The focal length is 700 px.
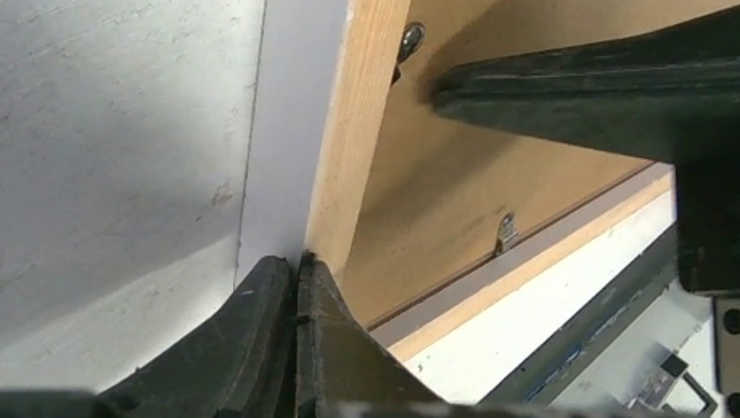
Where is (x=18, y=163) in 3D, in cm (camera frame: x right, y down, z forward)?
(-5.6, -0.7, 10.7)

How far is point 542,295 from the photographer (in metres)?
0.363

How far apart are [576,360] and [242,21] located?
1.511 feet

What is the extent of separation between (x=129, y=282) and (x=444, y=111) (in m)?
0.078

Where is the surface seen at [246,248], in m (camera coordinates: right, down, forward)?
(-0.028, 0.009, 0.158)

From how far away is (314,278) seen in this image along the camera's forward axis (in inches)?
5.00

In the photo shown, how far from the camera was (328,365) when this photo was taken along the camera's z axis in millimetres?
87

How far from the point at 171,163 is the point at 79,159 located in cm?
1.9

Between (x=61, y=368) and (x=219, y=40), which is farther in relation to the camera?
(x=61, y=368)

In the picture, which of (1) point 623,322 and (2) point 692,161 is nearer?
(2) point 692,161

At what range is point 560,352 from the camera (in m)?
0.477

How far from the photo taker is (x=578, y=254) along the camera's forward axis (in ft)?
1.194

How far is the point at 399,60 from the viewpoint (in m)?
0.146

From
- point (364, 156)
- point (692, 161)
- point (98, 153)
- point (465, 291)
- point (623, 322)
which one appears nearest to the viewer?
point (98, 153)

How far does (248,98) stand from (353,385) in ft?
0.233

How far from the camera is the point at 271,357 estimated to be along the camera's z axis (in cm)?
9.9

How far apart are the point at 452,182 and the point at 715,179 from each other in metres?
0.064

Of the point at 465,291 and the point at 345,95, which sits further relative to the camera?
the point at 465,291

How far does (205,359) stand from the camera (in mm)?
89

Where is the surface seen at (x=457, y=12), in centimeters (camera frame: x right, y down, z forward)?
(1.9, -4.3, 15.1)

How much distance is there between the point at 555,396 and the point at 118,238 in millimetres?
474

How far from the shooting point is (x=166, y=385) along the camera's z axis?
0.258 feet

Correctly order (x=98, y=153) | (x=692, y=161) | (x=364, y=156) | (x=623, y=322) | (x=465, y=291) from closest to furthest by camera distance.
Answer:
(x=98, y=153) → (x=364, y=156) → (x=692, y=161) → (x=465, y=291) → (x=623, y=322)
